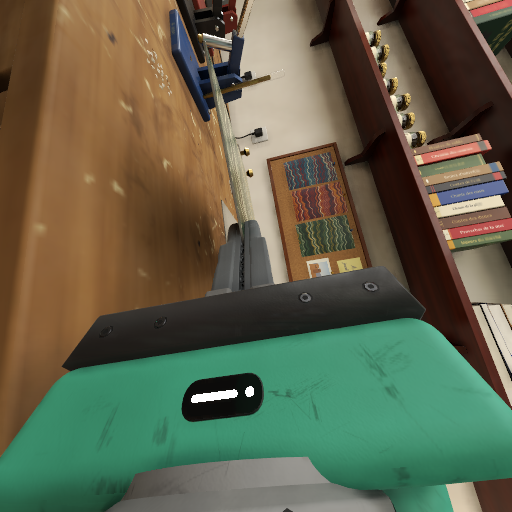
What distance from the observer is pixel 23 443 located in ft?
0.140

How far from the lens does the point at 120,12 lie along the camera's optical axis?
197 millimetres

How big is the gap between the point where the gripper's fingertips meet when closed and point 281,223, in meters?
0.689

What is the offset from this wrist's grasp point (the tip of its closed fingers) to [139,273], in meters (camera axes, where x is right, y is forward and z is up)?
(-0.092, 0.007, -0.035)

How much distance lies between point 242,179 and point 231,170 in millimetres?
91

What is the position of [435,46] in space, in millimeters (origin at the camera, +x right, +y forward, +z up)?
(773, 787, 902)

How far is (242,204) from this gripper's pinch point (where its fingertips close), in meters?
0.027

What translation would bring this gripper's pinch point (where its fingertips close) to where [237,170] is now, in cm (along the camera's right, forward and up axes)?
(-0.9, 2.2, 6.2)

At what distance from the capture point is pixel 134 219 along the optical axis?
0.163m

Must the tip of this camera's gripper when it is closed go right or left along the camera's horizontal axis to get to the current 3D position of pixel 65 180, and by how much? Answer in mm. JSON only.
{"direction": "left", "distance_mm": 109}

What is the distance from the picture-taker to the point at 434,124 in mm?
813

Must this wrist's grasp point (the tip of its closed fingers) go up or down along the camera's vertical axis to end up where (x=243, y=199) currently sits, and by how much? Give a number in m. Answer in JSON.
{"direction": "up", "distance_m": 0.035}

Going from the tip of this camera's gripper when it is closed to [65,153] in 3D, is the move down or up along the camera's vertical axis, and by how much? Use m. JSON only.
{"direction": "up", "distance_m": 0.045}

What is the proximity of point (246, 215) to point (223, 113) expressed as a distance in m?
0.083

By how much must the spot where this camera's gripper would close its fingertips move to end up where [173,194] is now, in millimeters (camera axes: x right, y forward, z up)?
(-99, 88, 61)

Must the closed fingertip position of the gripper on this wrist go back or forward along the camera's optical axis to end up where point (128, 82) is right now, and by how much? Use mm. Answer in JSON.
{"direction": "forward", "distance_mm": 38}

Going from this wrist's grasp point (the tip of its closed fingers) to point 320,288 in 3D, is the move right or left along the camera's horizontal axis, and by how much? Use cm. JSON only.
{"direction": "right", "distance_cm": 3.0}

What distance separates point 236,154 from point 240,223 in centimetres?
11.4

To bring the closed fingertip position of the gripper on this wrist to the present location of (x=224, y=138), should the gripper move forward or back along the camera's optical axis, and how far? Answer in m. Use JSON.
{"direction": "back", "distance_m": 0.027}

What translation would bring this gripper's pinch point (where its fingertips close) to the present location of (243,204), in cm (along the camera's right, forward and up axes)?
(-0.3, 1.7, 2.8)
